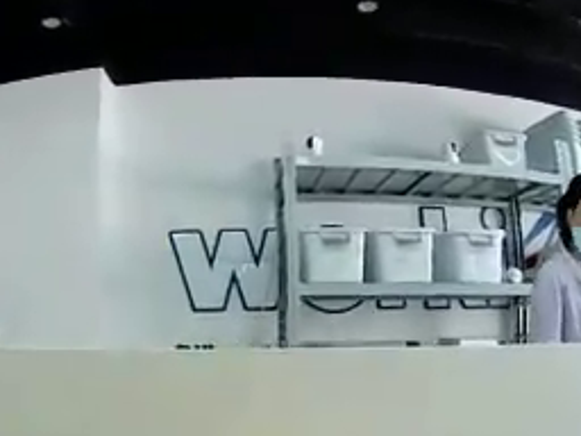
The camera is separated from the surface at 73,316 by 2.2 m.
Between the surface at 166,146 and the surface at 173,428, the one closer to the camera is the surface at 173,428.
Between the surface at 491,221 and the surface at 5,239, the object deeper in the scene is the surface at 491,221.
In this image, the depth of the surface at 184,85 is roughly 2.8 m.
The distance of the surface at 166,146 from the surface at 184,85 is about 0.4 m.
